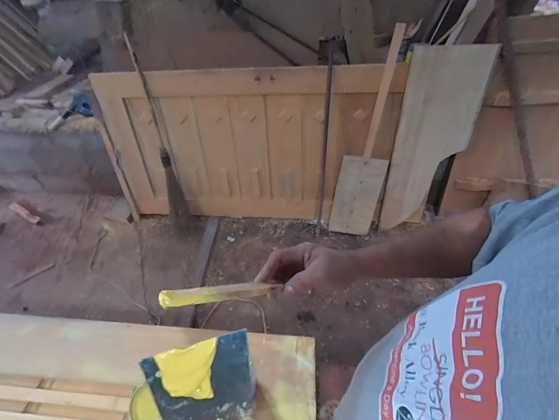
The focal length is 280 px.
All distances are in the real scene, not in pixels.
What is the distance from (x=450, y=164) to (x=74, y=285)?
2.481m

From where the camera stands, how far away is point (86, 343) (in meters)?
0.667

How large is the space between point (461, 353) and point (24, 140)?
2.662 meters

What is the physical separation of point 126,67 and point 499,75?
2.013 metres

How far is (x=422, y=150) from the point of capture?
1642 mm

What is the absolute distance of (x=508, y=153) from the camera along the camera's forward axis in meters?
1.600

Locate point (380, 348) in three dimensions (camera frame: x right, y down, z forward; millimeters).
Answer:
(144, 197, 399)

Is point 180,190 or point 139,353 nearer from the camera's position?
point 139,353

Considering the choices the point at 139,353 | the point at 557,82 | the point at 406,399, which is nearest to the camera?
the point at 406,399

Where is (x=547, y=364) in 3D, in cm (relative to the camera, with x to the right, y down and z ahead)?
(18.2, 10.5, 19.0)

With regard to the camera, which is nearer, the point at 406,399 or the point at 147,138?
the point at 406,399

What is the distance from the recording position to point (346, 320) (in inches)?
62.95

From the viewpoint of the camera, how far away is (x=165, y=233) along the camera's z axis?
2.099 m

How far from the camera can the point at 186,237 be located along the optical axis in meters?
2.143

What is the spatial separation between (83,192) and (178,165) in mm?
942

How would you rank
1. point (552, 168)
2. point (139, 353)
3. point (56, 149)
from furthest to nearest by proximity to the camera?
1. point (56, 149)
2. point (552, 168)
3. point (139, 353)

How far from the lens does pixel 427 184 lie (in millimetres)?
1743

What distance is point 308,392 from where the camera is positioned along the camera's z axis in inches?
23.41

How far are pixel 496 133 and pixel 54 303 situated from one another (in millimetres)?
2791

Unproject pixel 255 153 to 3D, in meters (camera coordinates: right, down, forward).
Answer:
(-0.156, -0.366, 1.821)

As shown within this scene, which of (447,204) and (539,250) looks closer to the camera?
(539,250)

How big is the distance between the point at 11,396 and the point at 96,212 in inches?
72.69

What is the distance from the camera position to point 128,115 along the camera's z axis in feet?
5.660
